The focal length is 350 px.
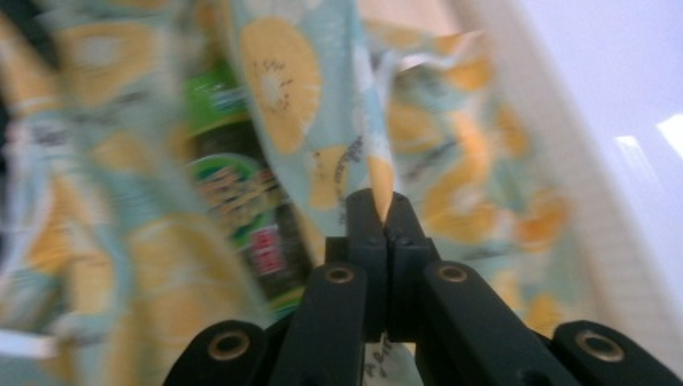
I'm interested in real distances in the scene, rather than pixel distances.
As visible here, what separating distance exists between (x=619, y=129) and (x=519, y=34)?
0.257 ft

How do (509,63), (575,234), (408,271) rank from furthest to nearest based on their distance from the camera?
(509,63) → (575,234) → (408,271)

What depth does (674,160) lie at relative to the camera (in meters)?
0.190

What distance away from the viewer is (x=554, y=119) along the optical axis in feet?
0.640

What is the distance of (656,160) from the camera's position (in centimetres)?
19.0

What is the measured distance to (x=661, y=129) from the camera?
0.640 ft

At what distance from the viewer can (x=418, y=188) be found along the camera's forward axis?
180mm

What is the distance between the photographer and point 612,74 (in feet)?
0.666

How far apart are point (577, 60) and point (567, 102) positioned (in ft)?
0.098

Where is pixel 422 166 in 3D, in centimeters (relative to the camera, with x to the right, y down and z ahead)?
(4.3, -1.4, 18.2)

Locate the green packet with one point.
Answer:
(232,193)

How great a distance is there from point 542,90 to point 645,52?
71 millimetres

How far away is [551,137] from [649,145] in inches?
2.12

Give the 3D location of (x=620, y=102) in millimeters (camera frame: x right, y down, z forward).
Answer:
(160, -52, 199)

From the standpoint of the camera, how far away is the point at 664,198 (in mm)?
185

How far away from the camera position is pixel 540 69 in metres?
0.203

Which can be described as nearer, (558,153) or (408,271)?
(408,271)
